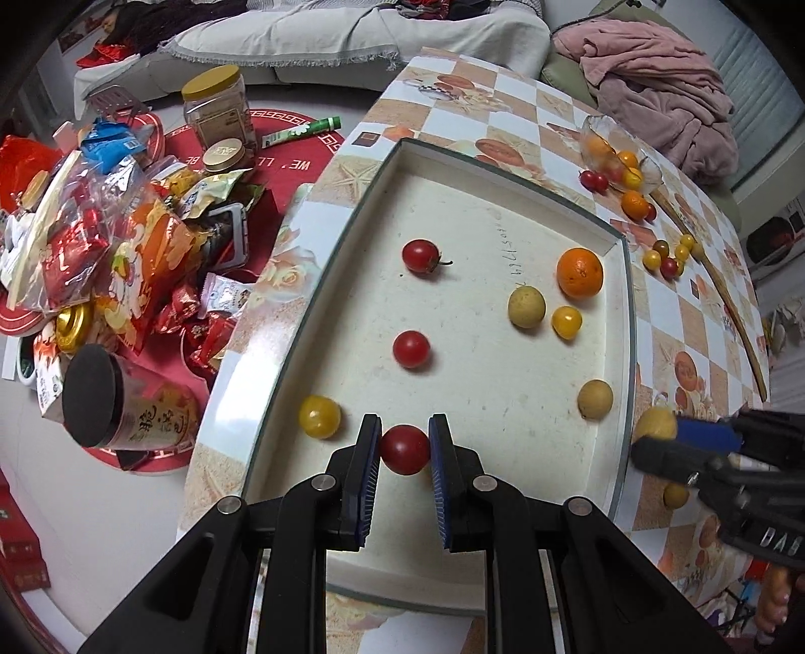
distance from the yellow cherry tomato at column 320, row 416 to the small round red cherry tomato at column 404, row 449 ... 6 centimeters
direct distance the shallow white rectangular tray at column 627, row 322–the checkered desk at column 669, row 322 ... 12 centimeters
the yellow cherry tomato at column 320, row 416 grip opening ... 2 centimeters
